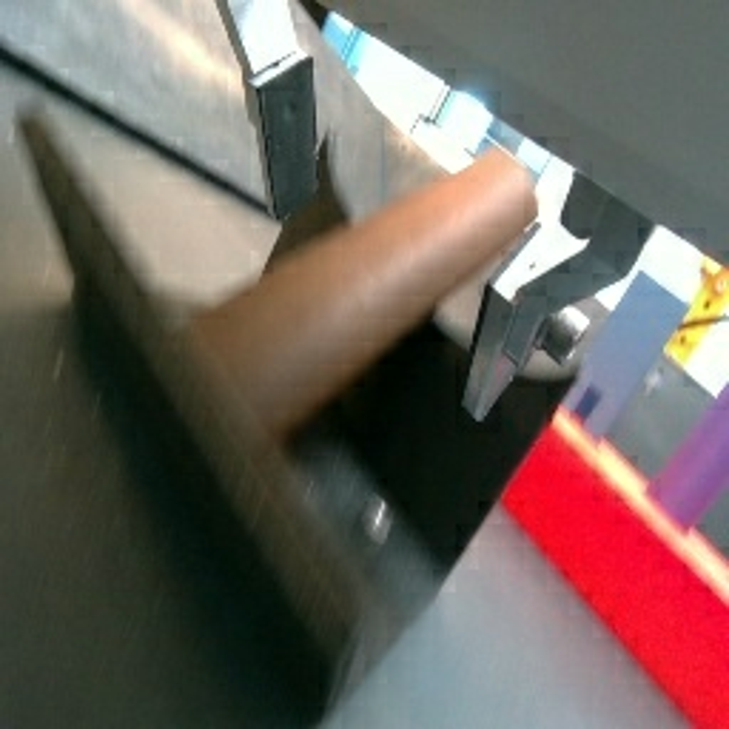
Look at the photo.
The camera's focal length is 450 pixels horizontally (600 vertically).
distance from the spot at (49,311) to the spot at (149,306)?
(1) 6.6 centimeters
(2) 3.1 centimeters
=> (1) 6.6 centimeters
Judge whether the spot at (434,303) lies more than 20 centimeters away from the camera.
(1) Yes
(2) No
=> (2) No
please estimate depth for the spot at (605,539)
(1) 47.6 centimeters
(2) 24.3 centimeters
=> (2) 24.3 centimeters
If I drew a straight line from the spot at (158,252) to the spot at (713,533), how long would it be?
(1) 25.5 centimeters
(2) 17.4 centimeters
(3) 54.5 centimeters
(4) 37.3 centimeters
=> (3) 54.5 centimeters
